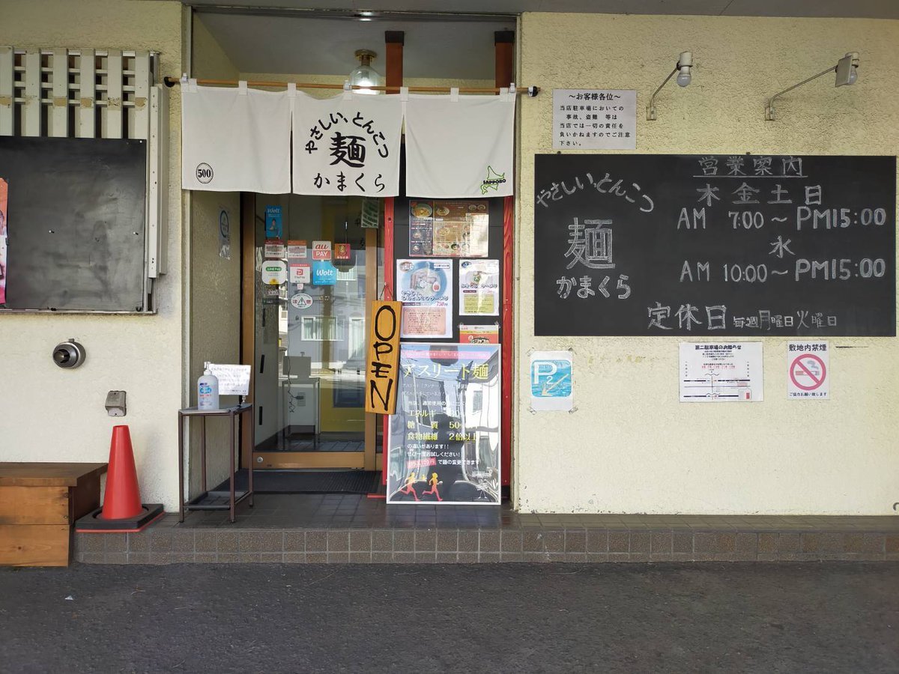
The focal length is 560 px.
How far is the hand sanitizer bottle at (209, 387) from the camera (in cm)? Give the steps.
Edge pixels: (208, 364), (208, 410)
Actual size ~ 35.7 cm
Size in the image = 410 - 364 = 46 px
Depth = focal length * actual size / size in the image = 560 * 35.7 / 46 = 434.6 cm
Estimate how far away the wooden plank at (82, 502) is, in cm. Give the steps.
Edge pixels: (100, 473), (71, 525)
Actual size ~ 43.0 cm
Size in the image = sqrt((100 - 71)**2 + (525 - 473)**2) = 60 px
Depth = focal length * actual size / size in the image = 560 * 43.0 / 60 = 401.3 cm
